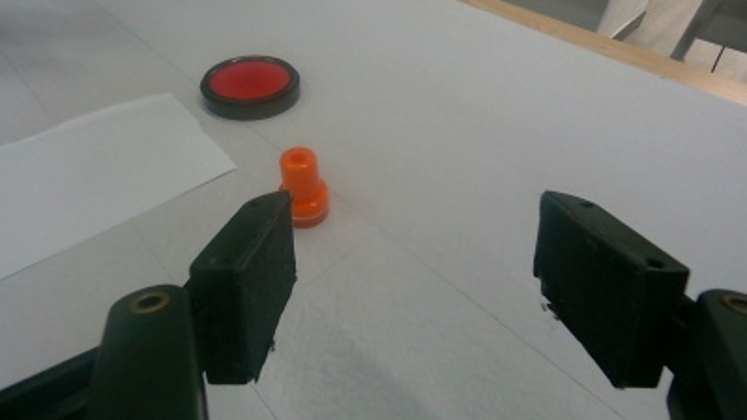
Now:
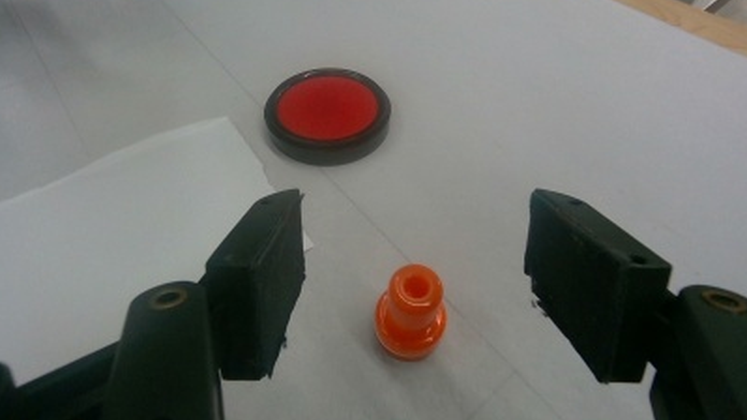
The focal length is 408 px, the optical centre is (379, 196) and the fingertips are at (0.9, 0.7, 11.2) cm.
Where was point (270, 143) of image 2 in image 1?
[205, 108]
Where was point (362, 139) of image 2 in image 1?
[277, 98]
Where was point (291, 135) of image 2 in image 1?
[220, 98]
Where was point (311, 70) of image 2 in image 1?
[237, 57]
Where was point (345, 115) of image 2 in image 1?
[263, 83]
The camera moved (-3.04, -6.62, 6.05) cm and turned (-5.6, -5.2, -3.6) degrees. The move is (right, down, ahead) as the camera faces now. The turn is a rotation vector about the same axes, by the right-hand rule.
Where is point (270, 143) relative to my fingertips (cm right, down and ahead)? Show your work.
Same point in image 1: (205, 108)
Lens distortion: small
Corrected for the turn = (205, 108) rotated by (5.6, 5.2, 3.6) degrees = (250, 59)
Shift in y = 59 - 143 = -84 px
Pixels from centre = 59 - 196 = -137 px
Depth = (focal length × move down - pixels from centre × move ahead) / shift = (408 × (-6.62) - (-137) × 6.05) / (-84) = (-2700.96 - (-828.85)) / (-84) = -1872.11 / (-84) = 22.3 cm
Right of the camera = (x - centre x) × depth / focal length = (270 - 379) × 22.3 / 408 = -6.0 cm
Down from the camera = (y - centre y) × depth / focal length = (143 - 196) × 22.3 / 408 = -2.9 cm
From the fingertips = (right, down, depth) - fingertips = (-6.0, -2.9, 22.3) - (0.9, 0.7, 11.2) = (-6.9, -3.6, 11.1) cm
If I closed now, would that point be between the fingertips? no
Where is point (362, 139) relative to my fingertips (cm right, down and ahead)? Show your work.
Same point in image 1: (277, 98)
Lens distortion: small
Corrected for the turn = (277, 98) rotated by (5.6, 5.2, 3.6) degrees = (321, 52)
Shift in y = 52 - 139 = -87 px
Pixels from centre = 52 - 196 = -144 px
Depth = (focal length × move down - pixels from centre × move ahead) / shift = (408 × (-6.62) - (-144) × 6.05) / (-87) = (-2700.96 - (-871.2)) / (-87) = -1829.76 / (-87) = 21.0 cm
Right of the camera = (x - centre x) × depth / focal length = (362 - 379) × 21.0 / 408 = -0.9 cm
Down from the camera = (y - centre y) × depth / focal length = (139 - 196) × 21.0 / 408 = -2.9 cm
From the fingertips = (right, down, depth) - fingertips = (-0.9, -2.9, 21.0) - (0.9, 0.7, 11.2) = (-1.8, -3.6, 9.8) cm
If I closed now, would that point be between the fingertips? no
